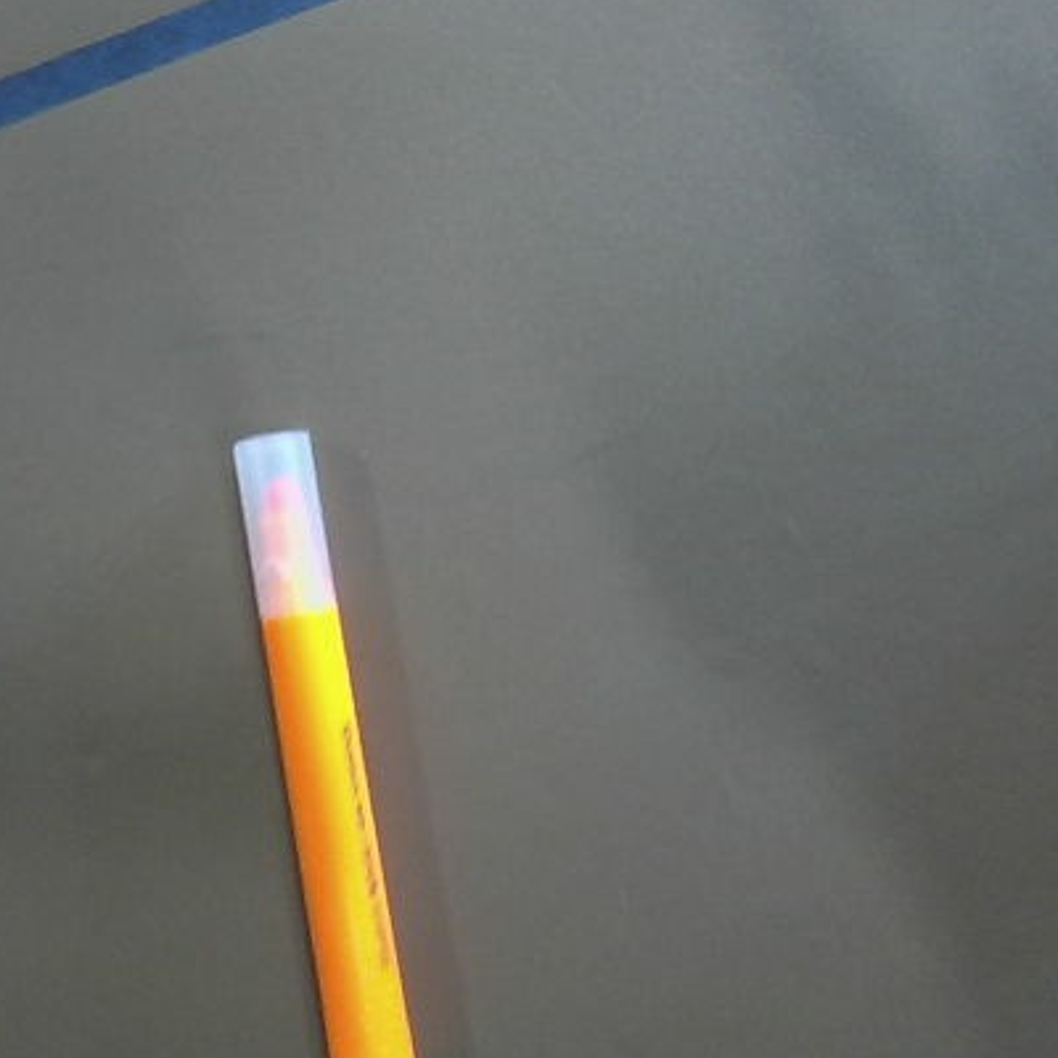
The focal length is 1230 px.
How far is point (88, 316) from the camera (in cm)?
26.0
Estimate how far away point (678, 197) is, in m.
0.258
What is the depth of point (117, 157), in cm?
26.3
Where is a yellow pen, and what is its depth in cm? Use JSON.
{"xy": [337, 800], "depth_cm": 24.2}
